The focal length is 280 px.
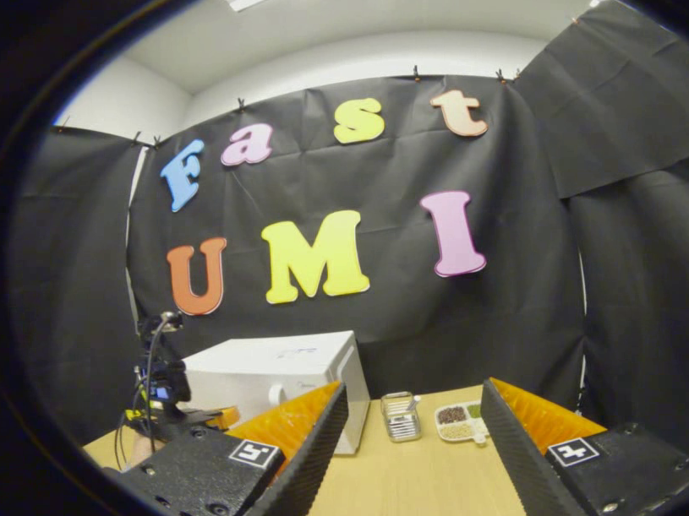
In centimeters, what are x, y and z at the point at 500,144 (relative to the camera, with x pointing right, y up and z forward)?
(53.5, 49.0, 79.2)

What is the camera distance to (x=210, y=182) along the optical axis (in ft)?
3.30

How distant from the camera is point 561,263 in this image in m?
0.70

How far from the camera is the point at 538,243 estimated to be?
74.1 centimetres

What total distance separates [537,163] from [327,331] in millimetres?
1015

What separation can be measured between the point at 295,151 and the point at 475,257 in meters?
0.79

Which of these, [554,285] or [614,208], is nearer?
[614,208]

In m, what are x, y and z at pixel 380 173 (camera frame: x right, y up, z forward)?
(0.112, 0.335, 0.902)

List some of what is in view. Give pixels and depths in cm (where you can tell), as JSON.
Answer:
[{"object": "wire holder", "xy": [399, 416]}, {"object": "dish", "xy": [460, 422], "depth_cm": 45.4}, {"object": "microwave", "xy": [275, 376], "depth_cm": 45.8}]

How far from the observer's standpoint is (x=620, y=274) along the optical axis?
0.48 metres

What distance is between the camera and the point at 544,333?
70.8 centimetres

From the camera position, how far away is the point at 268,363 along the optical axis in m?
0.49

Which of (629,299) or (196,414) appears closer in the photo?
(196,414)

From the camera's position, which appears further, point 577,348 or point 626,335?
point 577,348

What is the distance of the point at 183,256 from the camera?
3.173 ft

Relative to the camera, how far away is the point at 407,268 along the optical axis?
82.2 centimetres

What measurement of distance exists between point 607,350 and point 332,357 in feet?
2.87

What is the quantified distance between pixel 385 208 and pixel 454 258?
0.956 feet
